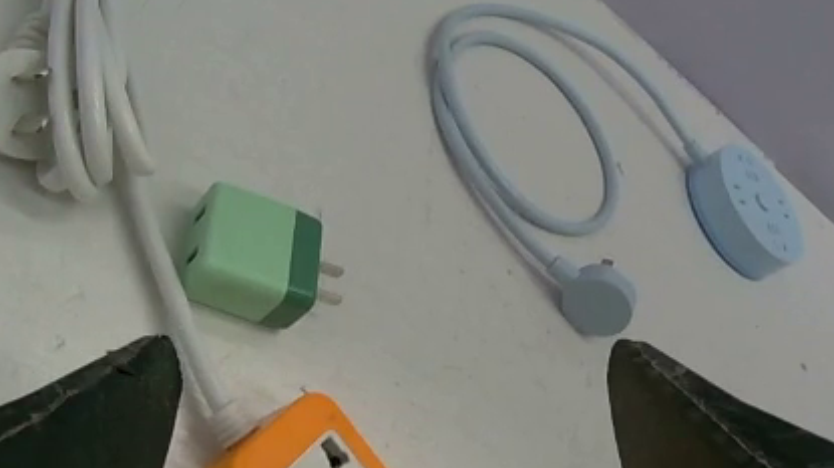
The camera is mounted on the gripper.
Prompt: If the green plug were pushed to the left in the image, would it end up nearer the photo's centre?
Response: no

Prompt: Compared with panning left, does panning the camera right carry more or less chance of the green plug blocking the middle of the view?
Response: less

